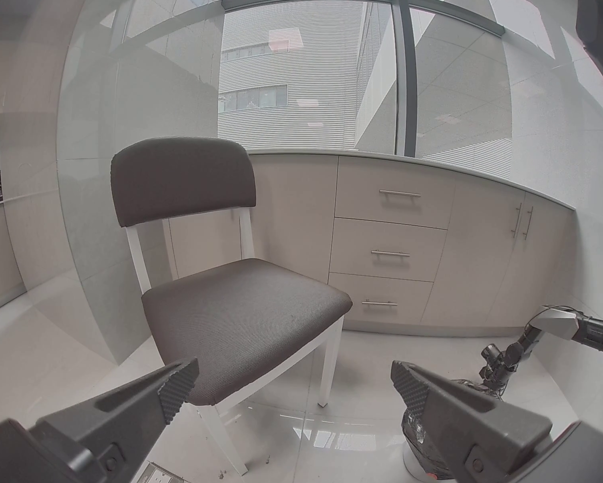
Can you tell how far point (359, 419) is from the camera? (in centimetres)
51.3 cm
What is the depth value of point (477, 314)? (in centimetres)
78.1 cm
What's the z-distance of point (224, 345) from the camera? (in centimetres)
26.9 cm
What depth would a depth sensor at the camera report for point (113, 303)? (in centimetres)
59.7 cm
